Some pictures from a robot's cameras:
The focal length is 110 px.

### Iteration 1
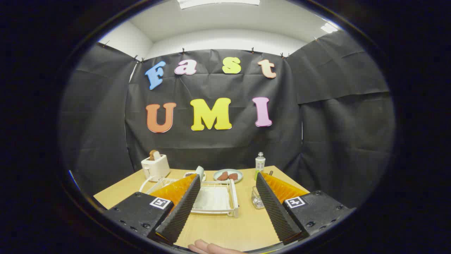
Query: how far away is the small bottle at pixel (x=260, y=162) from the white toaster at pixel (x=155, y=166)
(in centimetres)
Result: 63.5 centimetres.
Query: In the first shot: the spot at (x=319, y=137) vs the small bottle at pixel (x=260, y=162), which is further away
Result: The spot at (x=319, y=137).

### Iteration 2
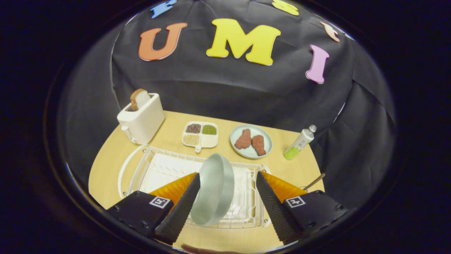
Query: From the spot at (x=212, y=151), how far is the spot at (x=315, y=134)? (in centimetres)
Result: 91.6 centimetres.
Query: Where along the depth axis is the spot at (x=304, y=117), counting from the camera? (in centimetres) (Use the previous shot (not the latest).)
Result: 94.3 centimetres.
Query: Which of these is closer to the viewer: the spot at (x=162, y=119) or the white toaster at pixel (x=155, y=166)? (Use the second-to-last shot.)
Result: The white toaster at pixel (x=155, y=166).
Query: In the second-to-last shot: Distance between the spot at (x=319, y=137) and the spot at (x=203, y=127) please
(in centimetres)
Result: 103.5 centimetres.
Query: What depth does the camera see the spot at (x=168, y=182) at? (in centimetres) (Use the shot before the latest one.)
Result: 54.8 centimetres.
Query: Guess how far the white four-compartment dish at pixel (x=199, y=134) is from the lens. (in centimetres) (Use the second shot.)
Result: 48.9 centimetres.
